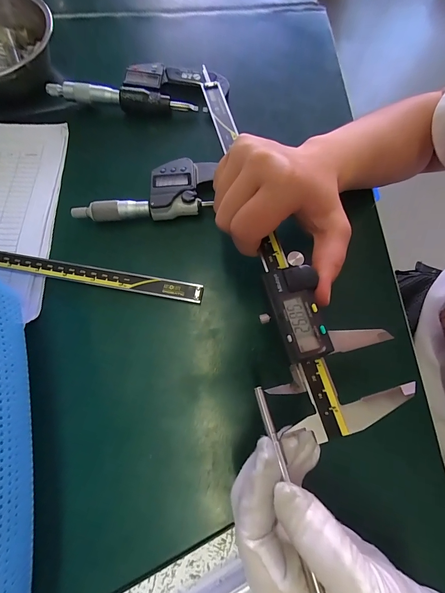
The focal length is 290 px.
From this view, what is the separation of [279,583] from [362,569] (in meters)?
0.038

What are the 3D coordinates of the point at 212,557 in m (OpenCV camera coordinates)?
(-0.007, 0.182, 0.202)

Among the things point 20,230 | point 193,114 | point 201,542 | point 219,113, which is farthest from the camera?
point 193,114

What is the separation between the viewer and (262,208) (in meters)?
0.176

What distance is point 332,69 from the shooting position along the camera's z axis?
0.332 metres

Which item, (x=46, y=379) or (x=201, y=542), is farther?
(x=46, y=379)

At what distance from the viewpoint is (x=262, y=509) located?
144 millimetres

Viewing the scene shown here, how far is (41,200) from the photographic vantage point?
0.282 m

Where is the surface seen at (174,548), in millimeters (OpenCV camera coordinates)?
(-34, 177, 205)

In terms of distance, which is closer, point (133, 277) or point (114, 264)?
point (133, 277)

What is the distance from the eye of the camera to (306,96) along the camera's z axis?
0.338 meters

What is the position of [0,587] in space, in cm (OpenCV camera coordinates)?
(-12.4, 16.3, 16.2)

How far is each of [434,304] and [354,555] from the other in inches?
10.66

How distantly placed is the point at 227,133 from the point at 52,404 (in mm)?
261

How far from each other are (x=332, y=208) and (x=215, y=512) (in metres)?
0.230

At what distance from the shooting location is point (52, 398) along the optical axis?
0.785ft

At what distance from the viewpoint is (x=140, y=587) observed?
19.9 centimetres

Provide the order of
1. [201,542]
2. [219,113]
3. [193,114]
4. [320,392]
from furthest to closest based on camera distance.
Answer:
[193,114] > [219,113] > [201,542] > [320,392]

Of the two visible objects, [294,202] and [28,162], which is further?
[28,162]

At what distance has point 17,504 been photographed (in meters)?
0.186

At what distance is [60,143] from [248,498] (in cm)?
35.2

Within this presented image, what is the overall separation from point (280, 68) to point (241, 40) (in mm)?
61

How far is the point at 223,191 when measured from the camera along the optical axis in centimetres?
20.0
